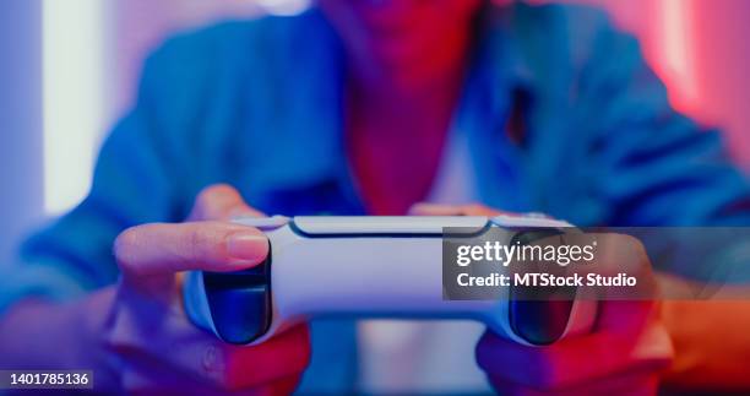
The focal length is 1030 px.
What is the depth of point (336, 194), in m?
0.58
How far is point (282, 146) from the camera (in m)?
0.59
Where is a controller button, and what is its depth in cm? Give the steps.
Position in the image: (240, 313)
Endpoints: (211, 308), (270, 318)
Apparent size = sqrt((270 - 211)^2 + (318 - 308)^2) = 60 px
Real size ≈ 2.3 cm
Distance = focal length * real size / apparent size = 1030 * 2.3 / 60 = 39.5 cm
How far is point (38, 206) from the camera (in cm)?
51.0
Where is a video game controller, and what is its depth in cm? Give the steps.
Position in the image: (368, 281)
Endpoints: (188, 277), (592, 303)
Apparent size = sqrt((592 - 188)^2 + (303 - 277)^2) = 405 px
Real size ≈ 15.8 cm
Distance = focal length * real size / apparent size = 1030 * 15.8 / 405 = 40.2 cm
